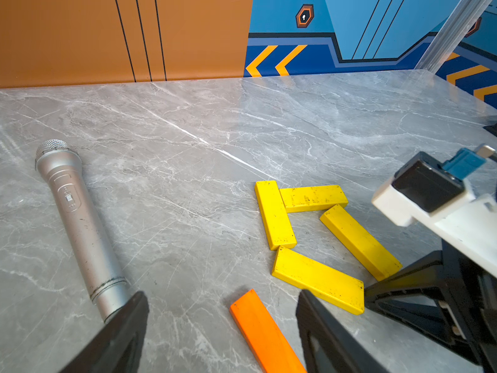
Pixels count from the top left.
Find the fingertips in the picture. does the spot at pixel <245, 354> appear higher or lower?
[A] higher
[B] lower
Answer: B
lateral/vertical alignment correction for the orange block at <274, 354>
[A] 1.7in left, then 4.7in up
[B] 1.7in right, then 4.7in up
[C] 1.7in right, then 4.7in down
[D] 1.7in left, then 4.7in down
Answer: C
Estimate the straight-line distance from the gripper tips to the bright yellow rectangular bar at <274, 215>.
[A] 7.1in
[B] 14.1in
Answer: A
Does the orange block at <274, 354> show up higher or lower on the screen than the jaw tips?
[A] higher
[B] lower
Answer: B
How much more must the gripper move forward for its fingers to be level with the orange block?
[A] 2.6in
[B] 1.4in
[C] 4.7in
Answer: B
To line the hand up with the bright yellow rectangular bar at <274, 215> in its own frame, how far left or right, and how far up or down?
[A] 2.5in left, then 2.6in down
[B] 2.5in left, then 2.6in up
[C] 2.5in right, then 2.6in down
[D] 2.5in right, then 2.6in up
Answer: C
